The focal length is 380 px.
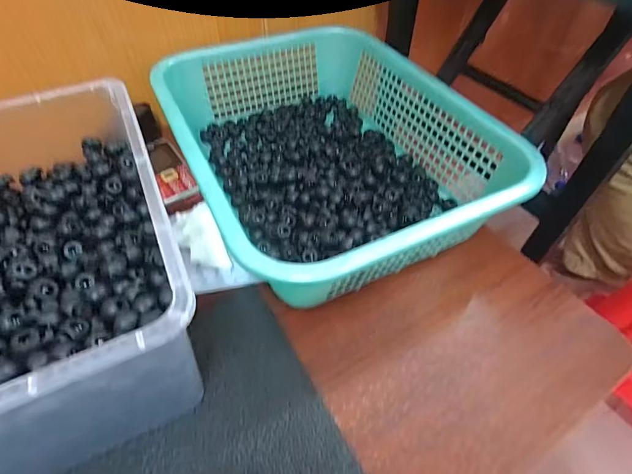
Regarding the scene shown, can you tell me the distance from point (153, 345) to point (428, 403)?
0.24 m

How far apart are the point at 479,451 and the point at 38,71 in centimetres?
57.9

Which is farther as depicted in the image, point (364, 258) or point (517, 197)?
point (517, 197)

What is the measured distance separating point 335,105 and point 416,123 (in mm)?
147

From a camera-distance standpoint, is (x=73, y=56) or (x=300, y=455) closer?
(x=300, y=455)

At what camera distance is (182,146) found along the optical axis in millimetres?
351

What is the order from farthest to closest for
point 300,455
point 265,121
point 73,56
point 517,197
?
point 265,121
point 73,56
point 517,197
point 300,455

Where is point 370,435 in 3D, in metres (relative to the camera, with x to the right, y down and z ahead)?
(0.042, 0.154, 0.293)

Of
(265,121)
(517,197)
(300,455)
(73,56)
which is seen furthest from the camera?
(265,121)

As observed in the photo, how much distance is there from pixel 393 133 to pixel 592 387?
35.2 cm

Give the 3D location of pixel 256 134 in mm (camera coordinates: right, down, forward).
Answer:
(-81, -140, 513)

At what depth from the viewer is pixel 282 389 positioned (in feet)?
1.00

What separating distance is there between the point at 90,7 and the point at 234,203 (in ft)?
0.89

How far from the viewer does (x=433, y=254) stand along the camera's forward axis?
385mm

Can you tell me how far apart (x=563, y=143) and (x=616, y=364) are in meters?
0.26

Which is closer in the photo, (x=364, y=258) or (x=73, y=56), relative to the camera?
(x=364, y=258)

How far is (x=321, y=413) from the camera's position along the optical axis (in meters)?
0.29

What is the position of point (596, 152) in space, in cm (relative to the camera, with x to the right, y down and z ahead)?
(30.3, -9.1, 40.6)

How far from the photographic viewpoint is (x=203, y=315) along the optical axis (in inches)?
13.32

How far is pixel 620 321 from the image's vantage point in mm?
774

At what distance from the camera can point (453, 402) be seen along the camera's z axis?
31.4cm

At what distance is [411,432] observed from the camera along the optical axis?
0.30 metres

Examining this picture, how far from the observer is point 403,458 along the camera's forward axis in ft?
0.94
